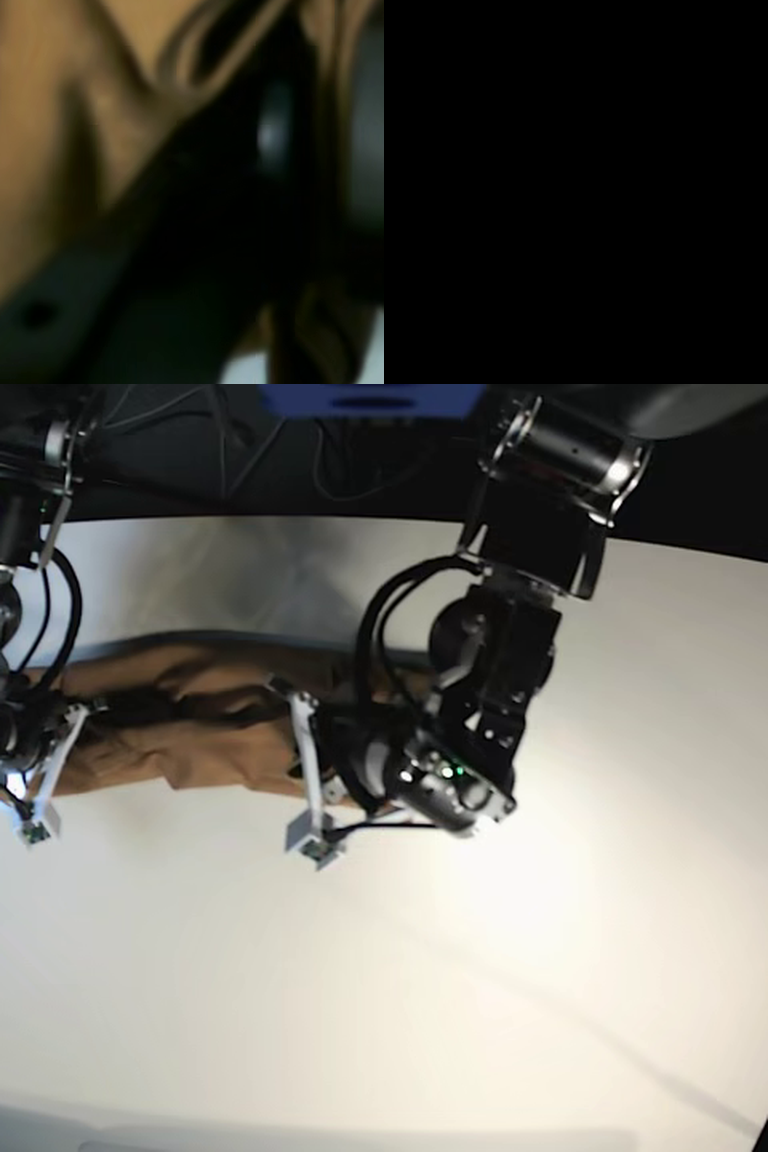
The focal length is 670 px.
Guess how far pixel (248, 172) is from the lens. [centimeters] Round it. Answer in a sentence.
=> The camera sees pixel (248, 172) at a depth of 9 cm.
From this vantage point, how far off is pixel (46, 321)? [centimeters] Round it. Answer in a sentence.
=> Looking through the camera, pixel (46, 321) is about 7 cm away.
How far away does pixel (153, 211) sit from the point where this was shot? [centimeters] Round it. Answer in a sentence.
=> From the lens, pixel (153, 211) is about 8 cm away.
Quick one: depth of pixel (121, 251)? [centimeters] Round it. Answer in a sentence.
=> The estimated depth of pixel (121, 251) from the camera is 8 cm.
